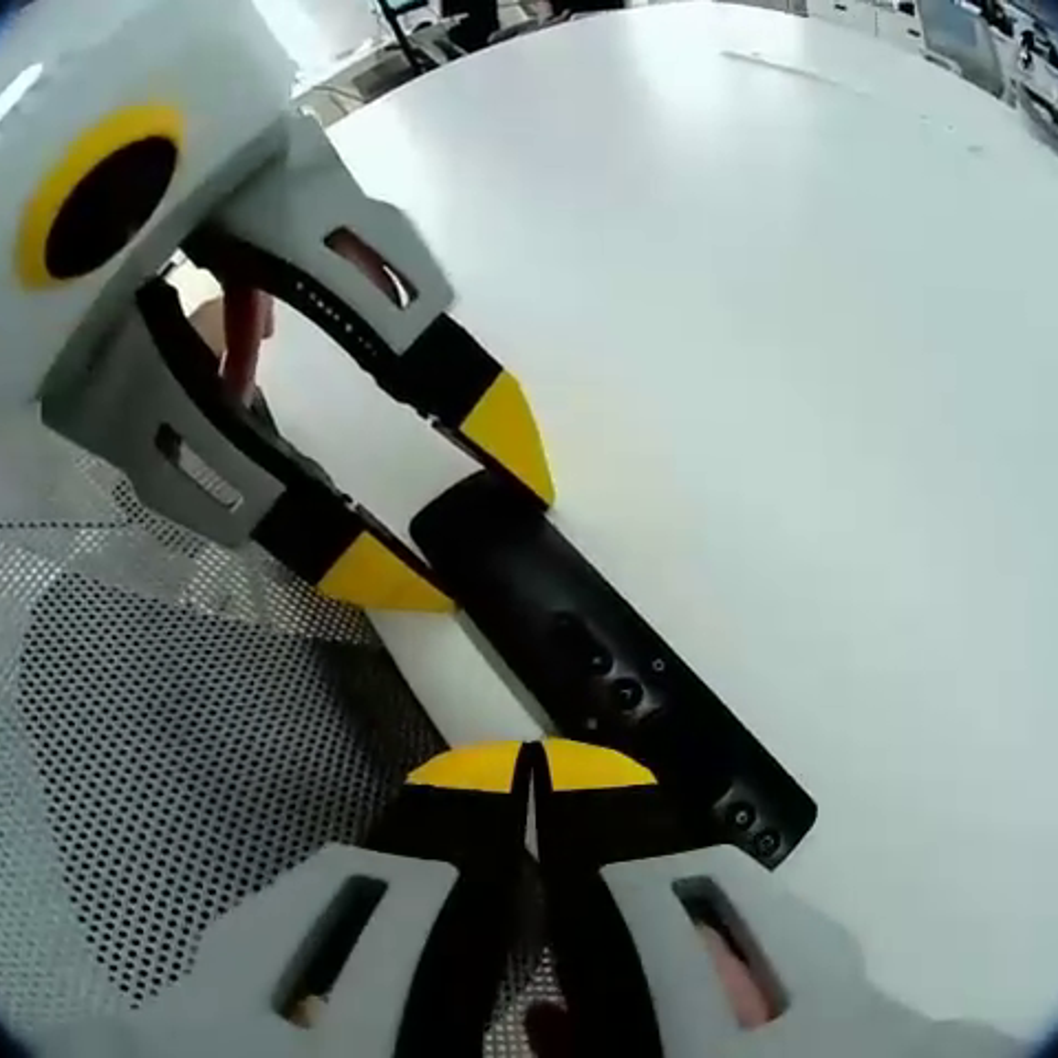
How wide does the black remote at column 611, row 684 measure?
About 39 mm.
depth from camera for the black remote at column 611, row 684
About 125 mm.
